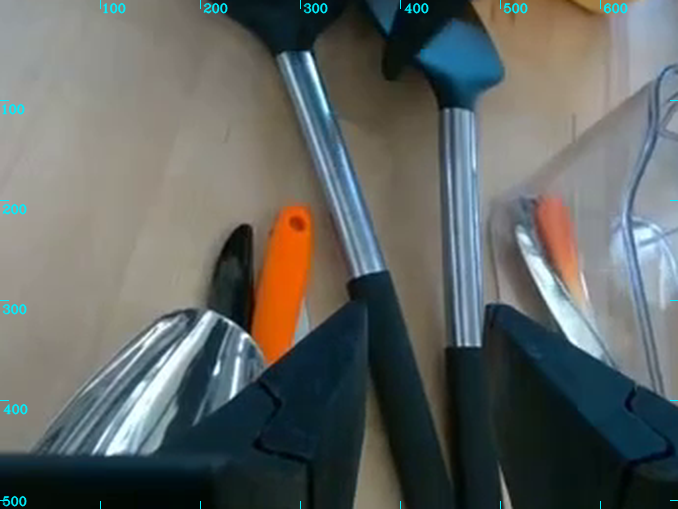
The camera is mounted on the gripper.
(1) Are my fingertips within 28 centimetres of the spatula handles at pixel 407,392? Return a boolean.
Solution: True
